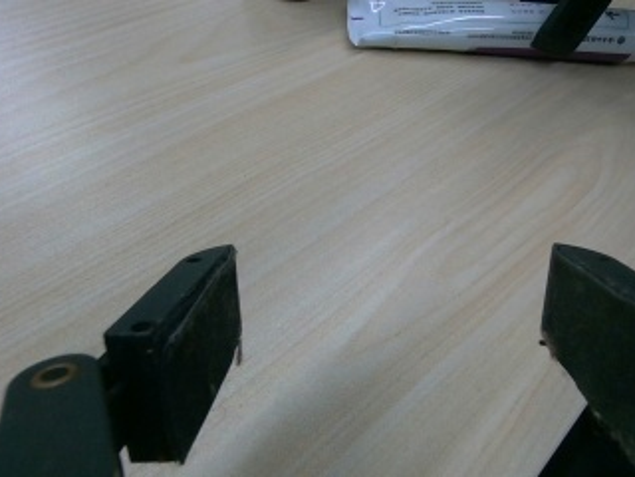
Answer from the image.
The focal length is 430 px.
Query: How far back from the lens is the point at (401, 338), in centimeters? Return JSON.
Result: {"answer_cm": 14.9}
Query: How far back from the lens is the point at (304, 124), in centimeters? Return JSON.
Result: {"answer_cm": 21.2}
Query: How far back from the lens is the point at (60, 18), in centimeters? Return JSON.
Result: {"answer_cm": 25.2}
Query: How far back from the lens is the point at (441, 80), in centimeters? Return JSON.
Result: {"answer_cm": 24.0}
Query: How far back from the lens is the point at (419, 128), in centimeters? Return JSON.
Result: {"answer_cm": 21.5}
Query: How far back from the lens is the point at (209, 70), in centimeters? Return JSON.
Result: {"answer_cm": 23.3}
